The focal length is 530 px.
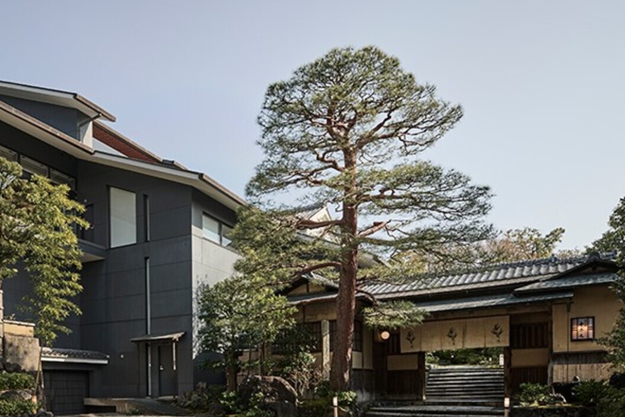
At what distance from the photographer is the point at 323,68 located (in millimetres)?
13172

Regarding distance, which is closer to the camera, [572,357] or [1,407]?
[1,407]

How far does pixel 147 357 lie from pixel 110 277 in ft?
10.6

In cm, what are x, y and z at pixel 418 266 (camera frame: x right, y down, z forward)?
(280, 159, 1432)

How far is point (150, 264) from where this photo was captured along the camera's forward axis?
1768 cm

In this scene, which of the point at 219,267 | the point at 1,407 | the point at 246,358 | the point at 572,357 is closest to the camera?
the point at 1,407

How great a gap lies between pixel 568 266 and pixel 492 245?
39.0 feet

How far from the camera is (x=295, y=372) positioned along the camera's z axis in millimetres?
14500

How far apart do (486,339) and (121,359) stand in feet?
38.7

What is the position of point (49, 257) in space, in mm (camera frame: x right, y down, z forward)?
(-6843, 1278, 13110)

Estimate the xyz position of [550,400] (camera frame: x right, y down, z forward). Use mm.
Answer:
(5489, 4489, 12369)

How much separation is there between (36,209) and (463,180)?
10.8 m

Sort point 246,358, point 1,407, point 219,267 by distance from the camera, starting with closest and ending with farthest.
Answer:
point 1,407, point 246,358, point 219,267

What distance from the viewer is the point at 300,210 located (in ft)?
45.7

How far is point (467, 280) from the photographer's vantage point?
1634cm

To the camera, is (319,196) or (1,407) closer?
(1,407)

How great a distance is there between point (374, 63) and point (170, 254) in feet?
29.7

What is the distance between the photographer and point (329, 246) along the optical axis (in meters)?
13.9

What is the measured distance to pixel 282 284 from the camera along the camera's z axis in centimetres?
1490

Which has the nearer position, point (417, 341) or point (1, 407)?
point (1, 407)

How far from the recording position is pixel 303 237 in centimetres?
1419

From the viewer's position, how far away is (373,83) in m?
13.2

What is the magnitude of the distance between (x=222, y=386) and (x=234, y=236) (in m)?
4.74
